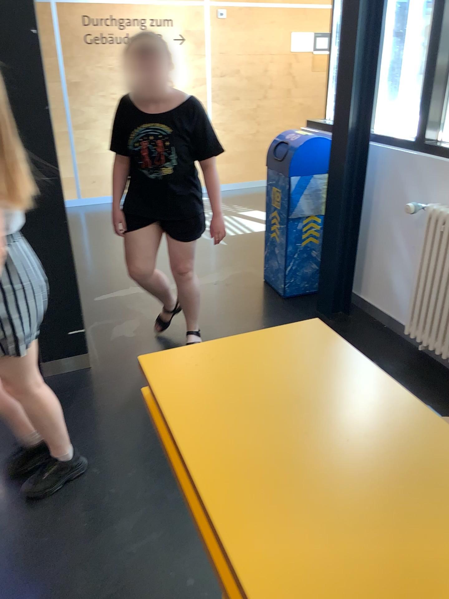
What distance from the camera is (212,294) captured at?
3.56 m

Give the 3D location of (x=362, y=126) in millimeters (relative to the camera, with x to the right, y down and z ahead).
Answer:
(772, -925, 2768)

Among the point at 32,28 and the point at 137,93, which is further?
the point at 137,93

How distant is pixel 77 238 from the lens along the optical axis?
14.1 ft

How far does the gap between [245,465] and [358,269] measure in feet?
8.72

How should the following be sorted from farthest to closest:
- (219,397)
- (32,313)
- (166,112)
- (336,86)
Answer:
(336,86) → (166,112) → (32,313) → (219,397)

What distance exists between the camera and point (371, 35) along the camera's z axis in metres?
2.55

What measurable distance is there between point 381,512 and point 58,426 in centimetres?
149

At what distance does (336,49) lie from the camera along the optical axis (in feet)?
8.58

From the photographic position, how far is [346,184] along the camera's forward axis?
2.89 metres

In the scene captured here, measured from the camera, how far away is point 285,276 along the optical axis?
137 inches

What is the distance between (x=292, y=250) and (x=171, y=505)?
198 cm

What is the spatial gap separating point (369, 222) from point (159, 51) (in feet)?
5.40

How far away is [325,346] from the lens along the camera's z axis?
1.21m

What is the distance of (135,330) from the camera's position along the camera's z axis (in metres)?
3.10

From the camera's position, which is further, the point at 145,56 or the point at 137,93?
the point at 137,93

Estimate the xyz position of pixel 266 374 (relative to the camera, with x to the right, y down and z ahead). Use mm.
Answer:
(96, 182, 1113)

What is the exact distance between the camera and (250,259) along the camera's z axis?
4.17 m

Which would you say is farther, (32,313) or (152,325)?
(152,325)

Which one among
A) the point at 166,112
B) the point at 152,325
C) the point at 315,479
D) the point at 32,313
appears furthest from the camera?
the point at 152,325

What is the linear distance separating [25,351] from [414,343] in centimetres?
210

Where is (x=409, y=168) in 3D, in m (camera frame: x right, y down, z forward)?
(1.01, -0.68, 2.70)

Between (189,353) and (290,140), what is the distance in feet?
7.63
